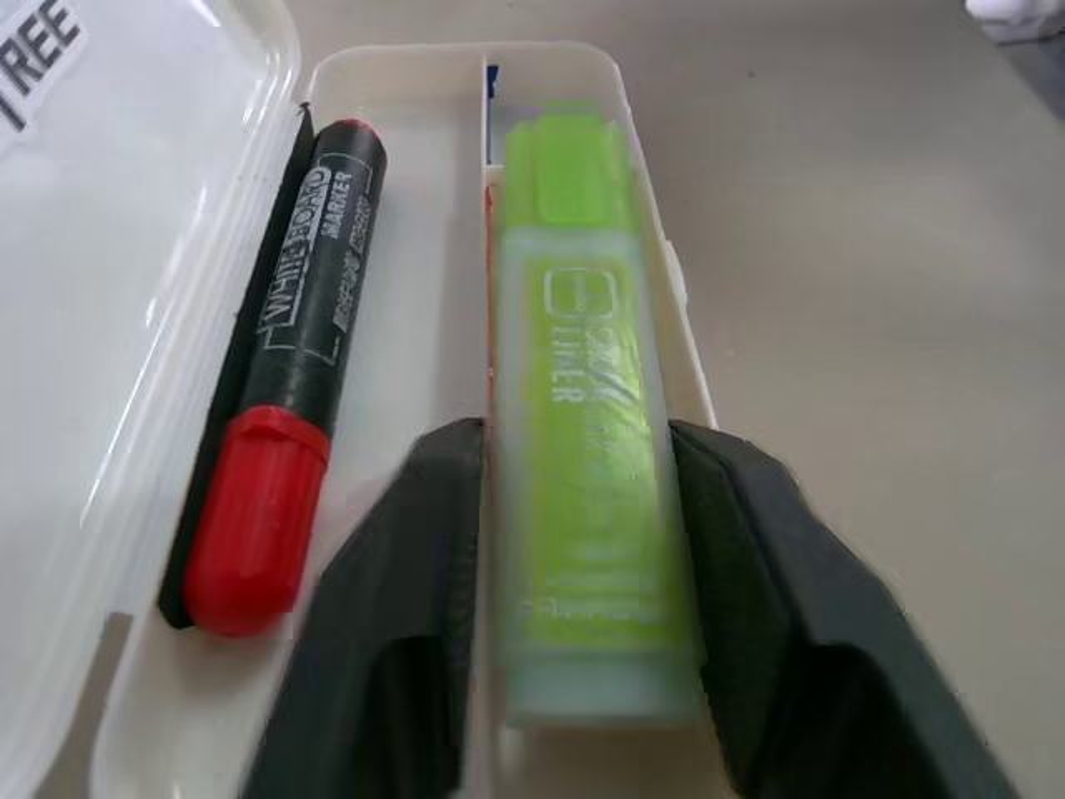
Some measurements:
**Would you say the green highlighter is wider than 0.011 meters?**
yep

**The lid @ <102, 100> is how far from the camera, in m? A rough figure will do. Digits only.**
0.12

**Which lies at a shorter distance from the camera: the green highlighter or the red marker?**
green highlighter

